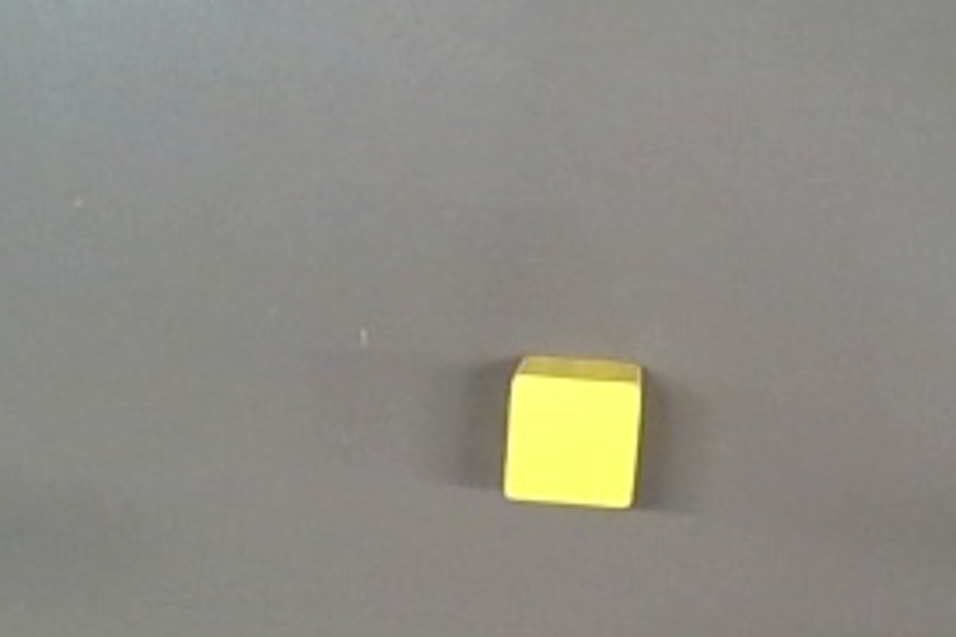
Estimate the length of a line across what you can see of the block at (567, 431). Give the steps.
Physical size ≈ 5.2 cm
Edge pixels: (507, 427), (643, 436)
Size in the image = sqrt((643 - 507)^2 + (436 - 427)^2) = 136 px
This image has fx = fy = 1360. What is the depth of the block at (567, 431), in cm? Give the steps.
Distance = focal length * physical size / size in the image = 1360 * 5.2 / 136 = 52.0 cm
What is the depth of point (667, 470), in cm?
57.2
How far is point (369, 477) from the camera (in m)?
0.58
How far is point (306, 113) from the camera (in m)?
0.55
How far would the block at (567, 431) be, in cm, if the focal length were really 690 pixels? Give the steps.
Distance = focal length * physical size / size in the image = 690 * 5.2 / 136 = 26.4 cm
